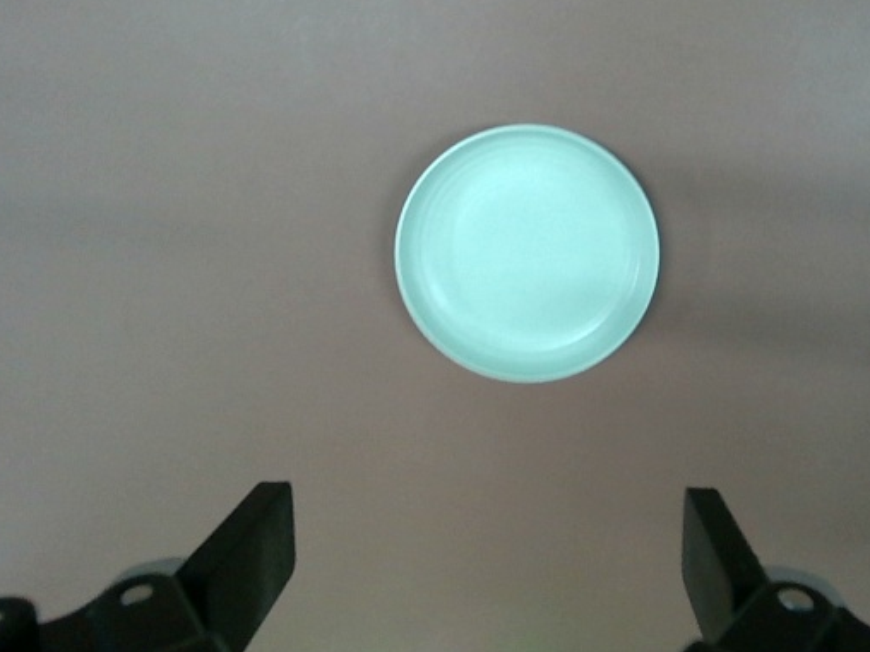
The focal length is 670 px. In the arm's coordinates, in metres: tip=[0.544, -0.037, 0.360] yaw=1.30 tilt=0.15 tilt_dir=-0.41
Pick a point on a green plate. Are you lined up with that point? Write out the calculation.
Green plate: at (528, 235)
Spot straight below the gripper: (527, 239)
Gap right in the image ≈ 0.000 m
Gap up in the image ≈ 0.002 m
Image right, in the arm's axes = (cos(yaw), sin(yaw)) = (cos(1.30), sin(1.30)) = (0.267, 0.964)
Image up, in the arm's axes = (-sin(yaw), cos(yaw)) = (-0.964, 0.267)
Move = gap right × image right + gap up × image up = 0.000 × (0.267, 0.964) + 0.002 × (-0.964, 0.267) = (-0.002, 0.001) m
Goal = tip + move = (0.544, -0.037) + (-0.002, 0.001) = (0.542, -0.036) m
Length of the move = √((-0.002)² + 0.001²) = 0.002 m
Lined up (within 0.02 m)? 0.002 < 0.02, so yes
